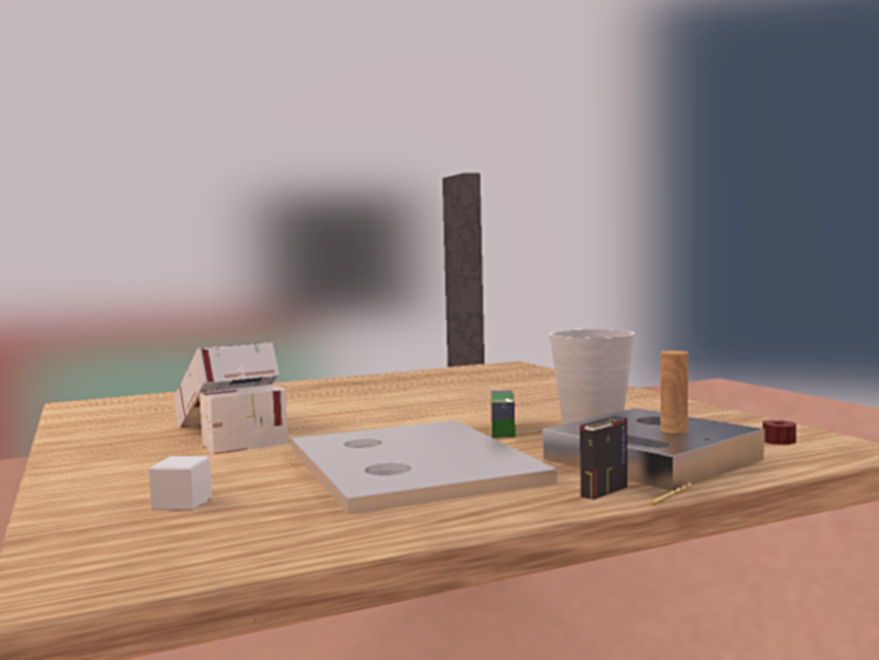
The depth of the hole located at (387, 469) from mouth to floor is 0.6 centimeters.
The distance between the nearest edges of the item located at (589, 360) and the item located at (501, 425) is 4.6 centimeters.
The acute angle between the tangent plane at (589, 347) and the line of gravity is 8 degrees.
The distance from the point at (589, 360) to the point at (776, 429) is 18.3 centimeters.
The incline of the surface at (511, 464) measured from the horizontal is 0 degrees.
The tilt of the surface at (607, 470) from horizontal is 90 degrees.
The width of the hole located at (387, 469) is 3.9 centimeters.
